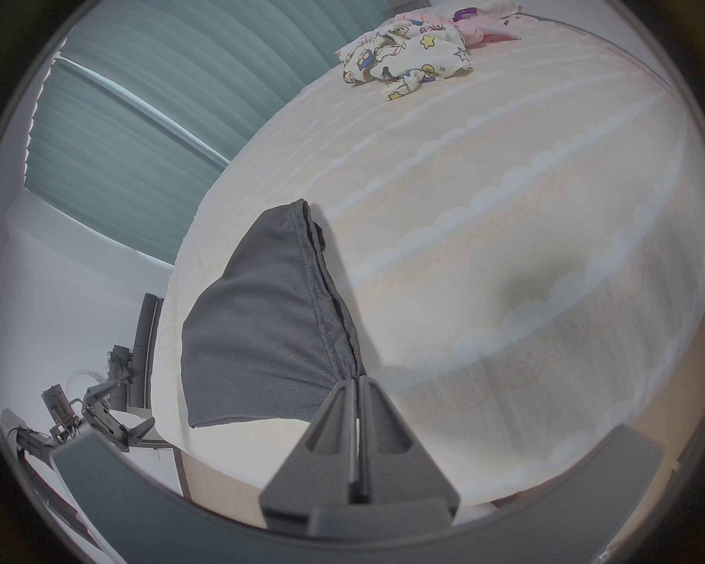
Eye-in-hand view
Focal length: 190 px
Does the point at (360, 180) sit beyond the 33 centimetres mark from the camera? Write 1 for yes and 0 for no.
0
With the point at (514, 373) as zero, what's the depth of the point at (344, 342)? No need to be exact. Spell it out.
Four centimetres
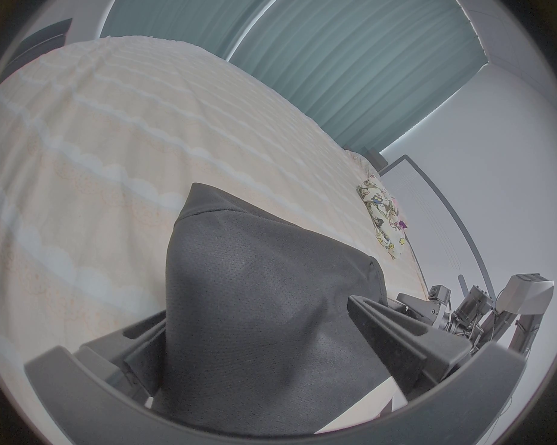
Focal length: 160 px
Does the point at (219, 125) sit beyond the 14 centimetres mark from the camera? Write 1 for yes and 0 for no.
1
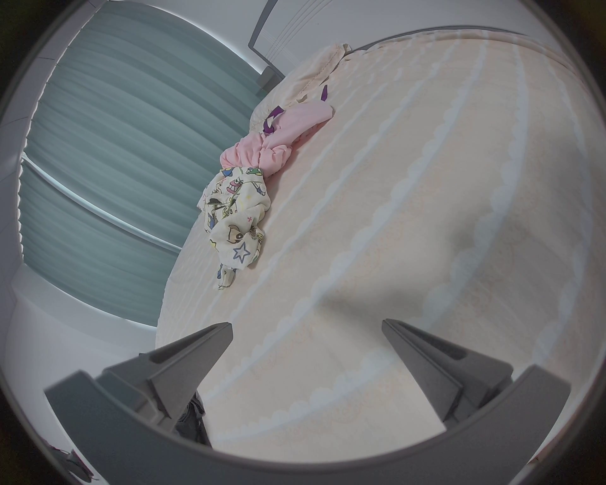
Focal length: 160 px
Does the point at (369, 247) sit beyond the 20 centimetres mark from the camera? Write 1 for yes and 0 for no.
0
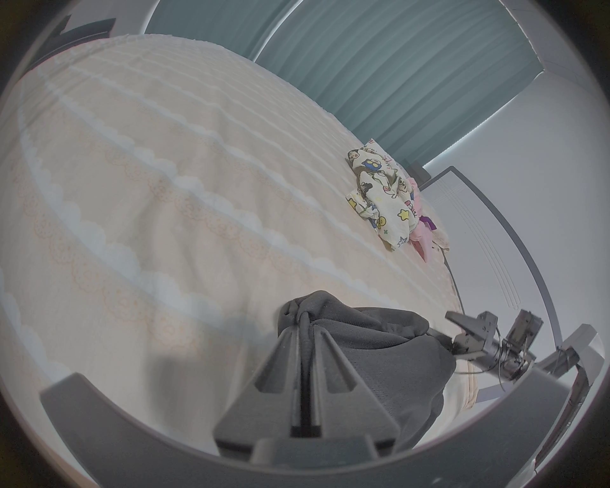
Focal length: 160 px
Does the point at (211, 316) sit beyond the 16 centimetres mark from the camera? Write 1 for yes and 0 for no.
0
